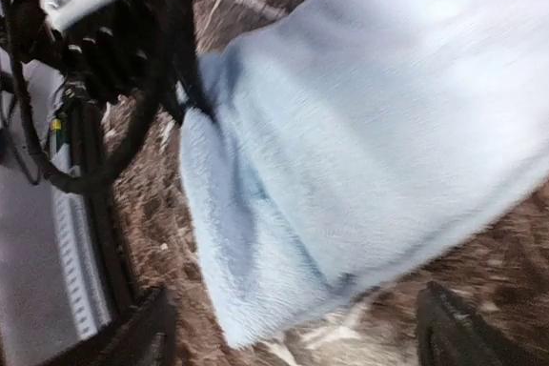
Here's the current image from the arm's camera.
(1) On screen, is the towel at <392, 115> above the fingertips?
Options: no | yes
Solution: yes
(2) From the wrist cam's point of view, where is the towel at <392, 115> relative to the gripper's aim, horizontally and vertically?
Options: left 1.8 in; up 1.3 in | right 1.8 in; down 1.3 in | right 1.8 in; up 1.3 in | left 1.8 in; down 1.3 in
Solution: right 1.8 in; up 1.3 in
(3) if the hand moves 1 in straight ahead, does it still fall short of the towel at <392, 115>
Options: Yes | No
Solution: Yes
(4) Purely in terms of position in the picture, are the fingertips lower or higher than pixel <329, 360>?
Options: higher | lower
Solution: higher
